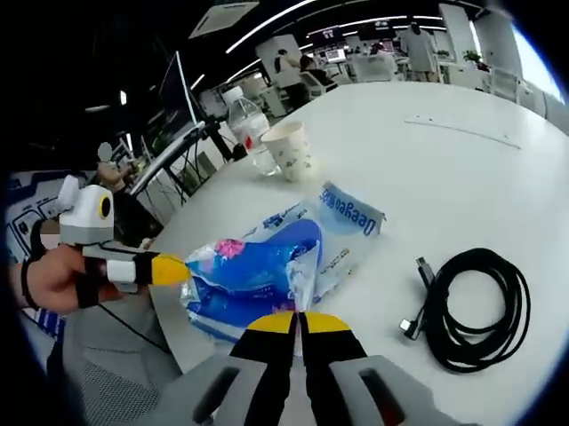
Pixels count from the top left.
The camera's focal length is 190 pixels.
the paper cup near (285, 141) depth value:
23.5cm
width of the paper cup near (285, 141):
5.3cm
